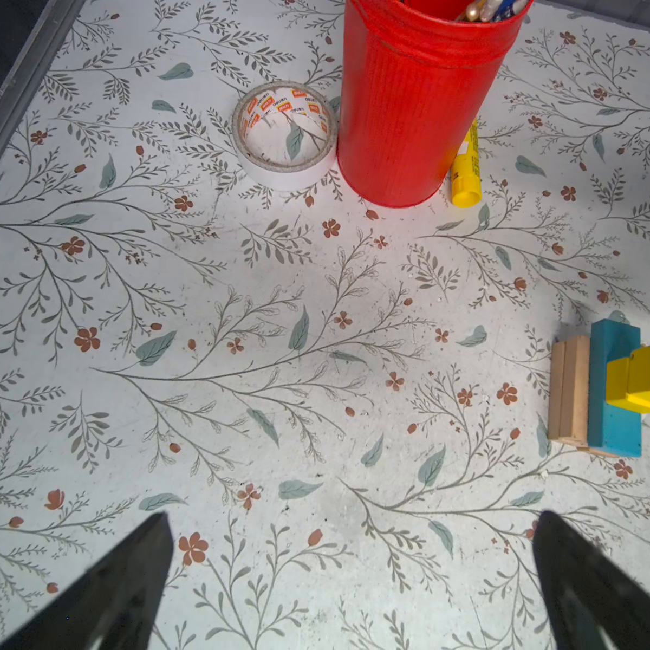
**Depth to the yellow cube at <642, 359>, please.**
23.7 cm.

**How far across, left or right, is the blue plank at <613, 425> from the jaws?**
Right 18.4 cm.

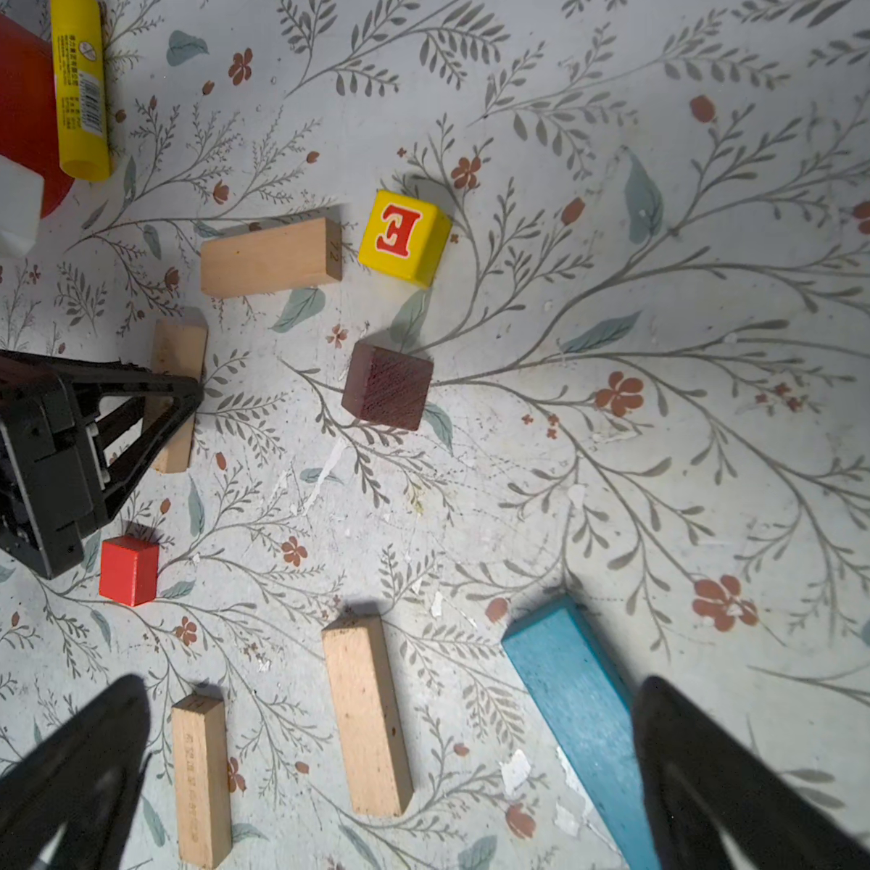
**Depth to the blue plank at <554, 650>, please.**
18.0 cm.

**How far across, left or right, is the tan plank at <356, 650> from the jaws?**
Left 1.4 cm.

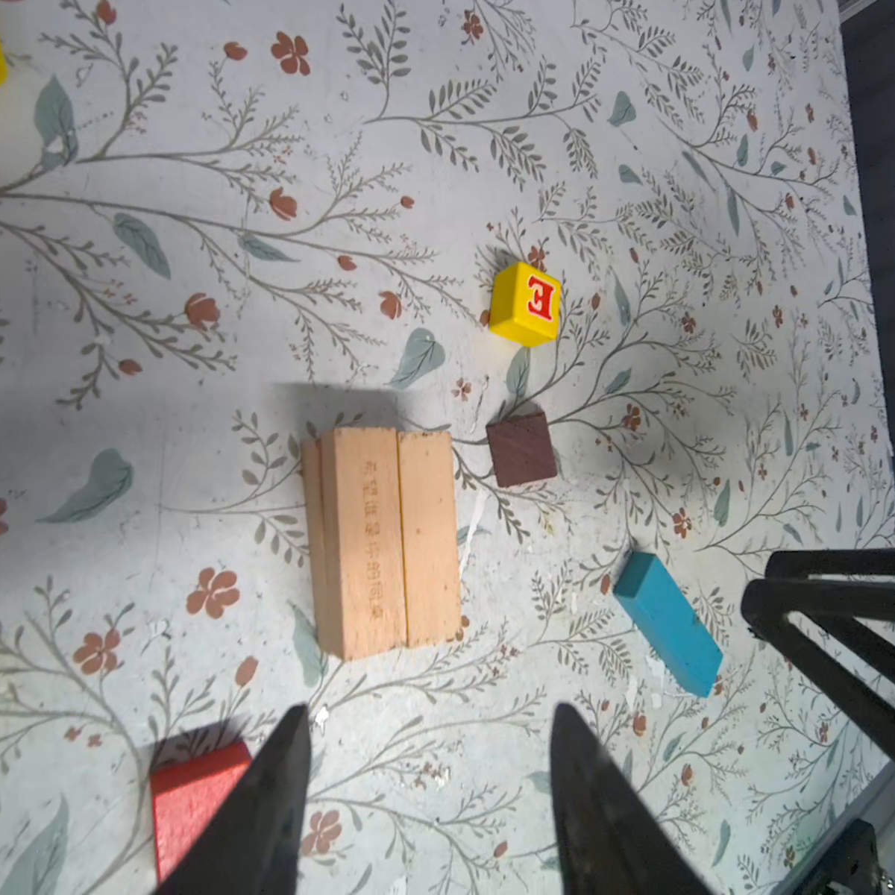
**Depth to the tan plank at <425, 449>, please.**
19.3 cm.

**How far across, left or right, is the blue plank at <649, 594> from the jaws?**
Right 12.4 cm.

